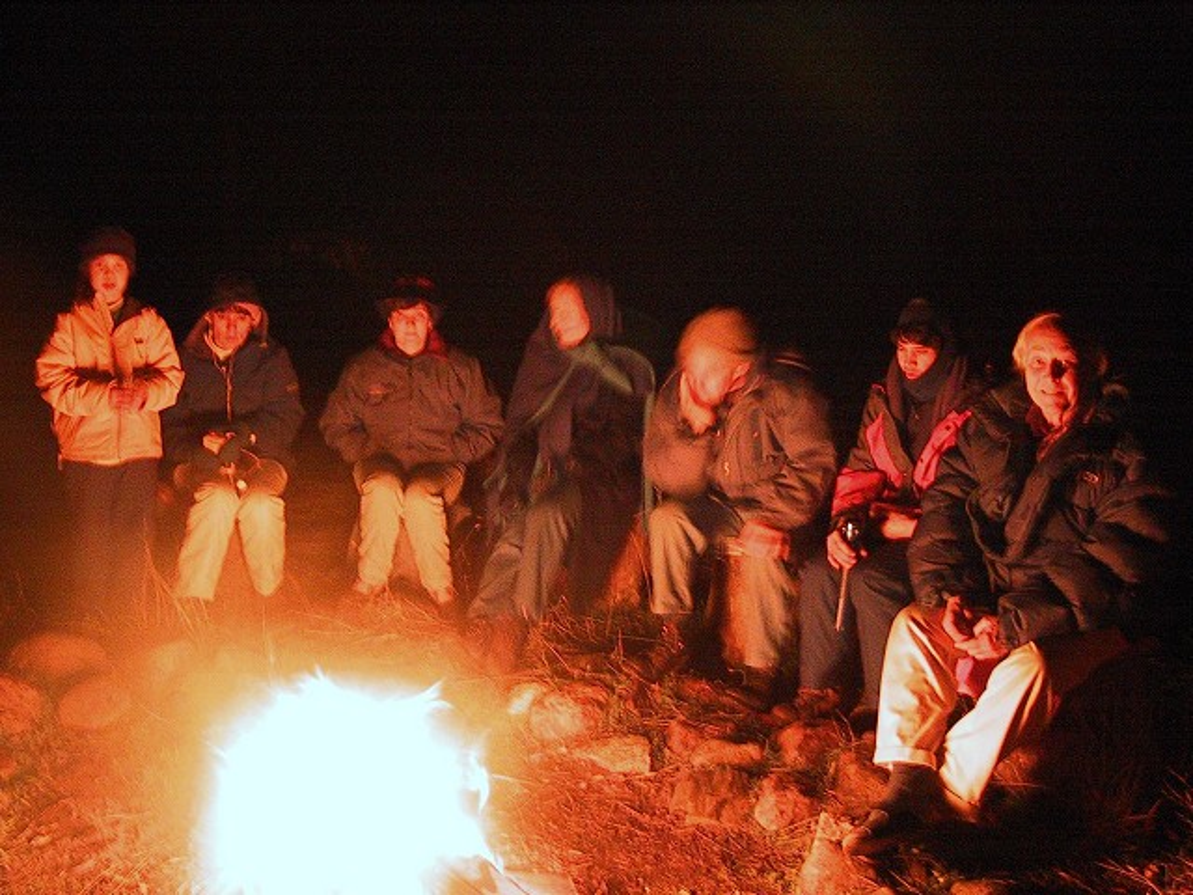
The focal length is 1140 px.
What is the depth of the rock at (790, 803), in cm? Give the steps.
Opposite edges: (753, 806), (819, 806)
Actual size: about 22.5 cm
Size in the image = 819 - 753 = 66 px
Depth = focal length * actual size / size in the image = 1140 * 22.5 / 66 = 388.6 cm
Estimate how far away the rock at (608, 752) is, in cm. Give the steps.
Opposite edges: (575, 755), (651, 755)
Actual size: about 29.2 cm
Size in the image = 651 - 575 = 76 px
Depth = focal length * actual size / size in the image = 1140 * 29.2 / 76 = 438.0 cm
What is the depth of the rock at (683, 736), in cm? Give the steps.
Opposite edges: (666, 727), (699, 745)
Actual size: about 14.2 cm
Size in the image = sqrt((699 - 666)^2 + (745 - 727)^2) = 38 px
Depth = focal length * actual size / size in the image = 1140 * 14.2 / 38 = 426.0 cm
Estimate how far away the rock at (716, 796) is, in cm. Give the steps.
Opposite edges: (669, 798), (753, 798)
Actual size: about 29.5 cm
Size in the image = 753 - 669 = 84 px
Depth = focal length * actual size / size in the image = 1140 * 29.5 / 84 = 400.4 cm
